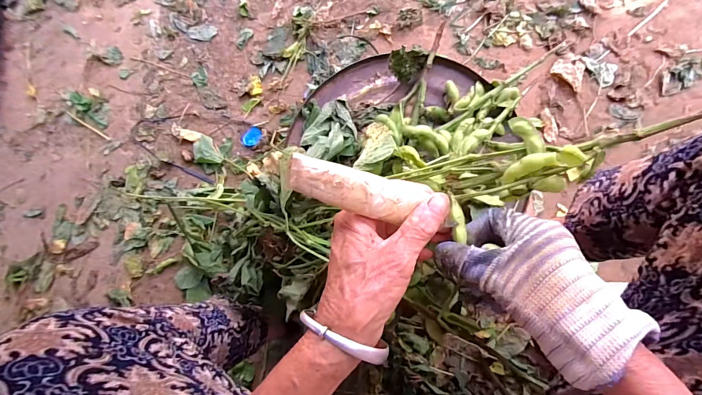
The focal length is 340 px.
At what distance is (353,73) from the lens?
411mm

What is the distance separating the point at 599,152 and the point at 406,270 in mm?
166

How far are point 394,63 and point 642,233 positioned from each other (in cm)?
29.1

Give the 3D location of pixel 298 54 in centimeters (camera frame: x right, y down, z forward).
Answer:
(-12.1, -32.7, 77.9)

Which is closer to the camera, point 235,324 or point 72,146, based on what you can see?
point 235,324

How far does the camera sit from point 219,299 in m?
0.496

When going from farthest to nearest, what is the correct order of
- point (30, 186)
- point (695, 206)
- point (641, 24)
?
point (30, 186) > point (641, 24) > point (695, 206)

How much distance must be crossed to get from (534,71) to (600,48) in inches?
5.53

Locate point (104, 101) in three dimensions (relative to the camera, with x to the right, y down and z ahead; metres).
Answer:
(-0.598, -0.233, 0.822)

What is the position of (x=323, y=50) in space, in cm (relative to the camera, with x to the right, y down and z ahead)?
(-6.1, -33.1, 76.2)

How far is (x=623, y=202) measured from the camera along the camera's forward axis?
0.324m

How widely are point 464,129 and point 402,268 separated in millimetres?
198

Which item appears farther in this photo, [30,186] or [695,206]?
[30,186]

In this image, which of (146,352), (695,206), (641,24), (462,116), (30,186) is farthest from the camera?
(30,186)

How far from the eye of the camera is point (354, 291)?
20.5cm

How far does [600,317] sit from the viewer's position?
204mm

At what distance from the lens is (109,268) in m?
0.767

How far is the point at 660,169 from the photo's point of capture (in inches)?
11.49

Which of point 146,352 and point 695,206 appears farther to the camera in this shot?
point 146,352

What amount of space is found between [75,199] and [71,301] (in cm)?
23.2

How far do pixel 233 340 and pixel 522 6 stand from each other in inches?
33.55

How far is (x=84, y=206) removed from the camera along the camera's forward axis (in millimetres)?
779

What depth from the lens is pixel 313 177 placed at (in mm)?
207
